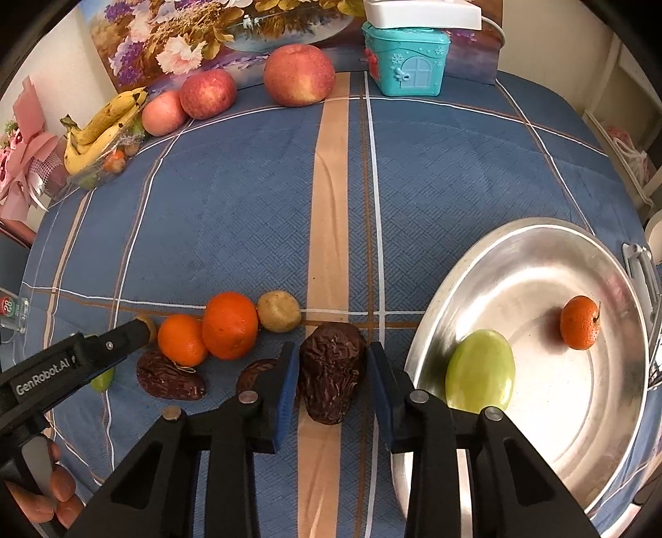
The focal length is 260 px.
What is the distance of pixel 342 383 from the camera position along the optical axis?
0.373 ft

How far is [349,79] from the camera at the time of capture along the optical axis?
0.231 metres

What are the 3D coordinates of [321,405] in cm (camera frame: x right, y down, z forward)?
(-0.4, 5.9, 11.4)

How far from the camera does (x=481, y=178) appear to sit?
156 mm

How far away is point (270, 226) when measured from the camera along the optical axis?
0.169m

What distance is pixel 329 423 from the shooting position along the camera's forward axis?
4.60 inches

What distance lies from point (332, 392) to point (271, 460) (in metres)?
0.068

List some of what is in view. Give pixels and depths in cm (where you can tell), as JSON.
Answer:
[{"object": "orange", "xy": [579, 323]}, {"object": "metal pan", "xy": [538, 257], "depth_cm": 12.5}, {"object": "green fruit", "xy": [482, 377], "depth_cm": 9.5}, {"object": "wrinkled dark fruit", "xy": [332, 372], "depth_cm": 11.2}]

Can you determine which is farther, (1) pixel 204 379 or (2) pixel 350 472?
(1) pixel 204 379

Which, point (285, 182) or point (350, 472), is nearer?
point (350, 472)

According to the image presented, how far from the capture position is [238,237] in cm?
17.2

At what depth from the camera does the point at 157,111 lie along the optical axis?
0.215 m

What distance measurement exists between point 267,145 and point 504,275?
0.690ft

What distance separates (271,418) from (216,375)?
9.5 centimetres

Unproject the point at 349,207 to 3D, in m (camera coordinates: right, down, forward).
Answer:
(0.013, -0.051, 0.163)

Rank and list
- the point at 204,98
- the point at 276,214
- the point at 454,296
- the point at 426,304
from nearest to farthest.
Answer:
the point at 454,296 → the point at 426,304 → the point at 276,214 → the point at 204,98

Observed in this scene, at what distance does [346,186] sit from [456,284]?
10.2cm

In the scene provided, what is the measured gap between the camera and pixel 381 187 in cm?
16.4
